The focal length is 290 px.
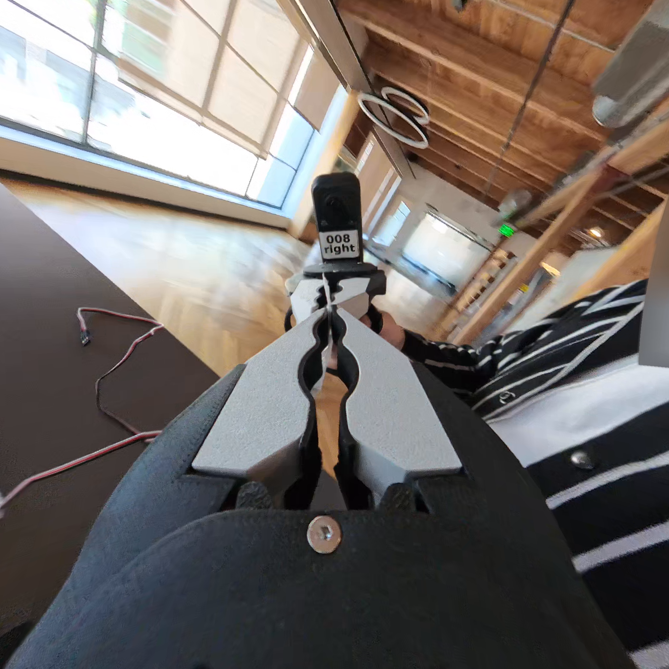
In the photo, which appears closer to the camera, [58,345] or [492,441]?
[492,441]

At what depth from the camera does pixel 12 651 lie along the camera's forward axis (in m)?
0.113

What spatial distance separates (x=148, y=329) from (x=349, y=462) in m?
0.310

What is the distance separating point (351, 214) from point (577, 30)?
353.0cm

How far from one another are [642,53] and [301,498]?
9.659ft

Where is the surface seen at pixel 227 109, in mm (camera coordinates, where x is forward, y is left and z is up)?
(3842, 1444, 3008)

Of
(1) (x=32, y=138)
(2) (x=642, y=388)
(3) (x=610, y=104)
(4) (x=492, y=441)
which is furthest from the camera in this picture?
(1) (x=32, y=138)

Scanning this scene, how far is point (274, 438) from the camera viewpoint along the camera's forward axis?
7.1 centimetres

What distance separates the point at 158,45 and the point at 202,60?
0.520 meters

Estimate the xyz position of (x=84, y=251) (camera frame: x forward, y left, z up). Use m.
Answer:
(2.092, 1.837, 0.606)

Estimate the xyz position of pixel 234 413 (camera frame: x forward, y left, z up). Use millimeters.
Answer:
(78, 27, -22)

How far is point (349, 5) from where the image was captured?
12.373ft

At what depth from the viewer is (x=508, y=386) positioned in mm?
302

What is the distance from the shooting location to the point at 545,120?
396.4 centimetres

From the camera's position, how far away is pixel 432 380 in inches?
3.48

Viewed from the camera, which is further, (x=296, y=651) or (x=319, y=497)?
(x=319, y=497)

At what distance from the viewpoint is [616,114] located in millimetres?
2231

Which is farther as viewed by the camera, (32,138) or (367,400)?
(32,138)

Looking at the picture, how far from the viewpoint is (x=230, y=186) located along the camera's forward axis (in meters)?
4.667

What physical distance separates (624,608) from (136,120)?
451.9 cm

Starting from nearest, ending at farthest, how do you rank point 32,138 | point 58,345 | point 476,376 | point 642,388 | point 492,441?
point 492,441, point 642,388, point 58,345, point 476,376, point 32,138

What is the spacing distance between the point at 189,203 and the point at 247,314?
2.447 m

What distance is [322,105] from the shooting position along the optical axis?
196.92 inches
